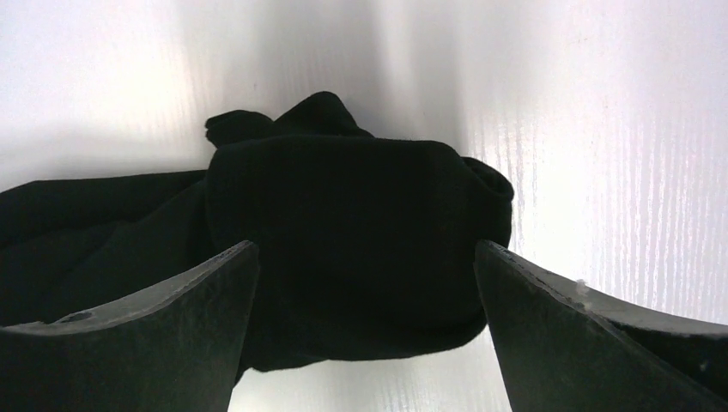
Query: Is the black cloth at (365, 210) positioned less than 6 centimetres from the arm's fingertips?
Result: Yes
